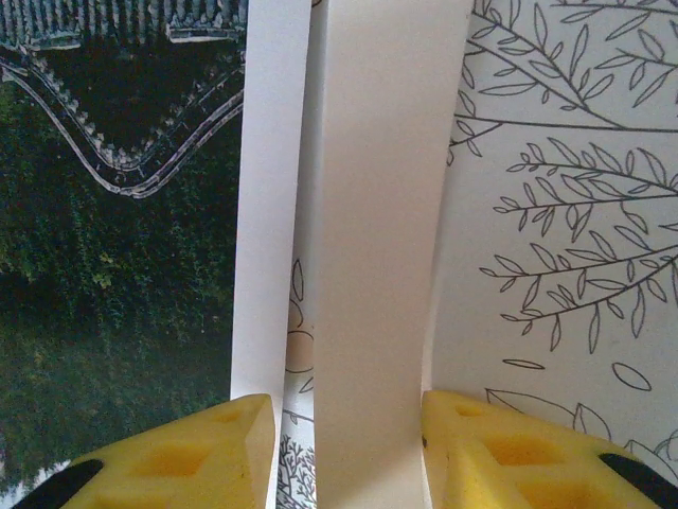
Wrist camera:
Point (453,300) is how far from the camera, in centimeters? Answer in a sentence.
The estimated depth of point (453,300) from the camera is 8.8 cm.
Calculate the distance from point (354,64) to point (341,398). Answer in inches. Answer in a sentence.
The vector from point (354,64) to point (341,398) has a length of 3.0 in.
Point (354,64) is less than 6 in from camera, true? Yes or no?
yes
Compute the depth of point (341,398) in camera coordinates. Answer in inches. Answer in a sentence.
Looking through the camera, point (341,398) is about 3.9 in away.
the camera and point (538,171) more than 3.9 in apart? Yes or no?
no
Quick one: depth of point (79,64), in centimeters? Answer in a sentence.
Point (79,64) sits 11.4 cm from the camera.
